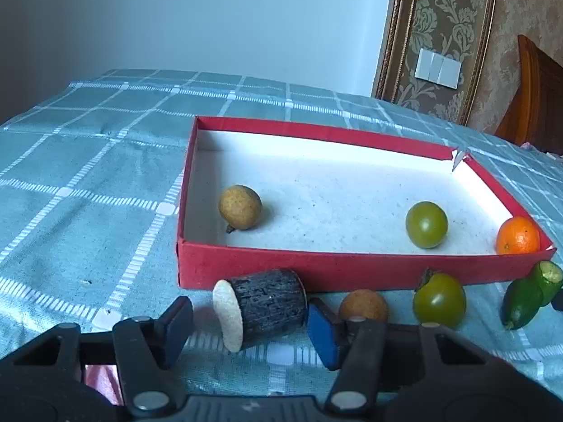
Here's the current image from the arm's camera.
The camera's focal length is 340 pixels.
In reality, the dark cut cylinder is 1.6 inches wide.
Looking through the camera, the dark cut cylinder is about 5.4 inches away.
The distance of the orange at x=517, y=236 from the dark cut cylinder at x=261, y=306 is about 8.8 inches.
